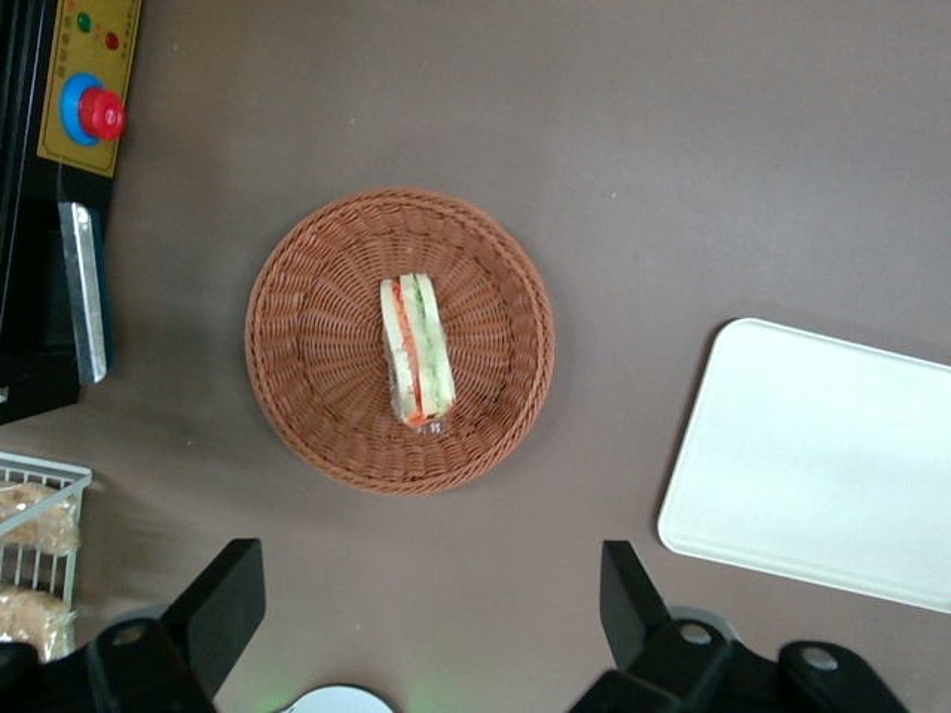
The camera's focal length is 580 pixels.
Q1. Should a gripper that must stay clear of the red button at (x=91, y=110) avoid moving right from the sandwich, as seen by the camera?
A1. no

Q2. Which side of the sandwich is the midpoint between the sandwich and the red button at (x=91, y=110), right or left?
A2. left

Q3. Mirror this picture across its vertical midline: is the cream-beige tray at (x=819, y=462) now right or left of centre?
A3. left

